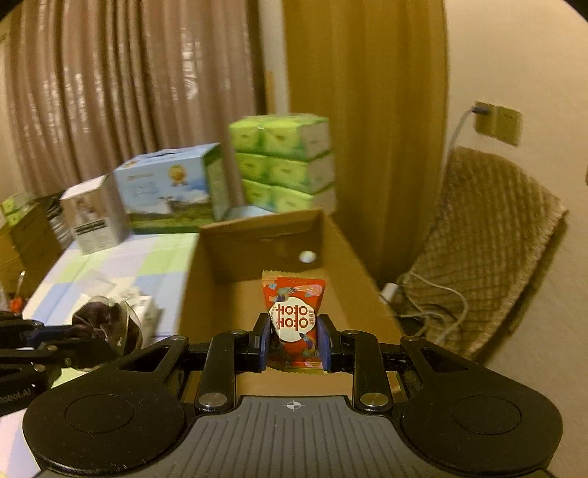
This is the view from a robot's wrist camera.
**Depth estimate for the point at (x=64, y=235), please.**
47.5 inches

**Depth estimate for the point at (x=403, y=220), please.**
34.6 inches

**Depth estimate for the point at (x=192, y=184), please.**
23.2 inches

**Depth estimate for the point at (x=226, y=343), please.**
3.5 inches

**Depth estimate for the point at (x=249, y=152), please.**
25.8 inches

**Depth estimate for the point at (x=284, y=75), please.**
23.1 inches

